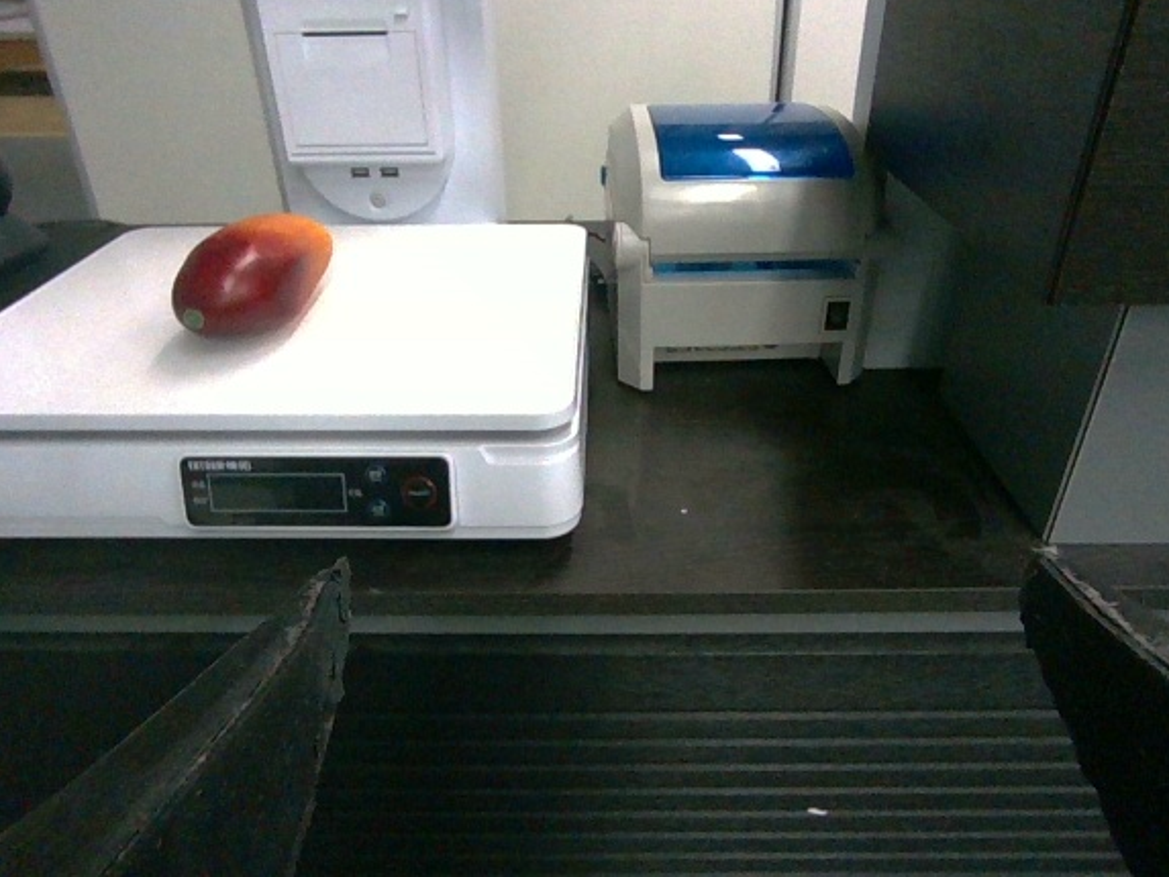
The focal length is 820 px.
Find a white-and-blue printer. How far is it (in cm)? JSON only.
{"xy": [741, 204], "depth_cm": 50.9}
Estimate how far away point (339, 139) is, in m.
0.626
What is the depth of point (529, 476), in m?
0.392
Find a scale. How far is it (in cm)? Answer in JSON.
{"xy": [270, 437], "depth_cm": 38.6}
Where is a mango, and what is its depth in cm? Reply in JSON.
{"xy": [251, 276], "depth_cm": 42.0}
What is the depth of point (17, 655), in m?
0.416
